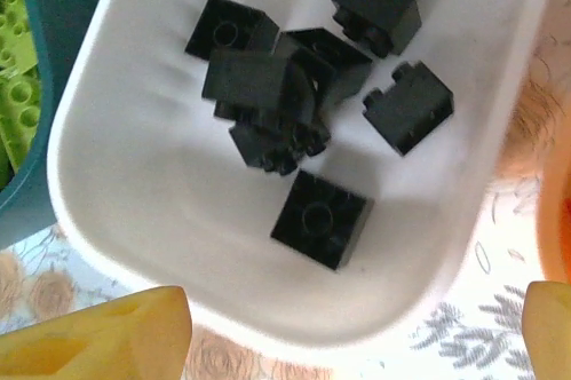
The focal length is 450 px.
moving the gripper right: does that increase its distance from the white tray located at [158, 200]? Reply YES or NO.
YES.
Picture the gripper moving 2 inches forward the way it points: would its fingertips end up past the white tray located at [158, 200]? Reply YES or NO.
NO.
